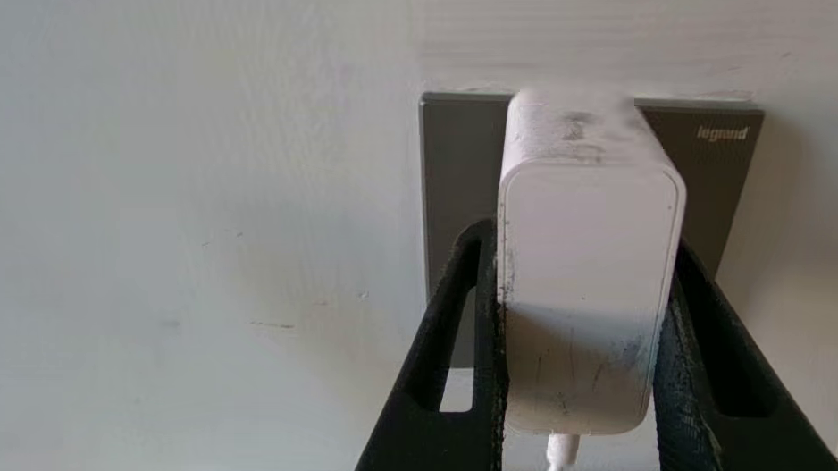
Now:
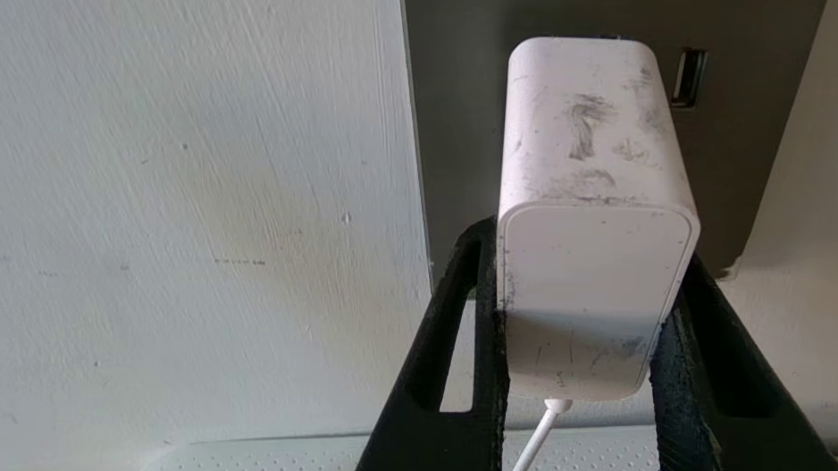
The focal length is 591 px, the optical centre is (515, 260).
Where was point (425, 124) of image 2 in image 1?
[433, 229]
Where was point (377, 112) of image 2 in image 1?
[395, 214]
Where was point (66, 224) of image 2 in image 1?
[134, 287]
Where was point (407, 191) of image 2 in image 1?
[415, 276]
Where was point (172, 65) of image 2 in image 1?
[238, 173]
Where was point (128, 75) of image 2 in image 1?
[203, 179]
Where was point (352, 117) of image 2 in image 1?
[375, 217]
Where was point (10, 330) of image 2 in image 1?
[72, 369]
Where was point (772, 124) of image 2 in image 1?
[714, 242]
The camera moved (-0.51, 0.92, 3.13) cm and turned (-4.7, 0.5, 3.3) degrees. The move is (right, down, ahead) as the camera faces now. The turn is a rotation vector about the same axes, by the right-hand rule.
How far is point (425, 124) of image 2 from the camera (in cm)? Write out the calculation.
In image 1: (433, 229)
Lens distortion: small
Corrected for the turn = (433, 229) rotated by (4.7, -0.5, -3.3) degrees = (424, 185)
Disparity in y = 185 − 124 = 61 px
Pixels from centre = 185 − 260 = -75 px
Depth = (focal length × move down − pixels from centre × move ahead) ÷ disparity = (591 × 0.92 − (-75) × 3.13) ÷ 61 = (543.72 − (-234.75)) ÷ 61 = 778.47 ÷ 61 = 12.8 cm
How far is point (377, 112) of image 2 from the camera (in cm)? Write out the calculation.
In image 1: (395, 214)
Lens distortion: small
Corrected for the turn = (395, 214) rotated by (4.7, -0.5, -3.3) degrees = (385, 172)
Disparity in y = 172 − 112 = 60 px
Pixels from centre = 172 − 260 = -88 px
Depth = (focal length × move down − pixels from centre × move ahead) ÷ disparity = (591 × 0.92 − (-88) × 3.13) ÷ 60 = (543.72 − (-275.44)) ÷ 60 = 819.16 ÷ 60 = 13.7 cm
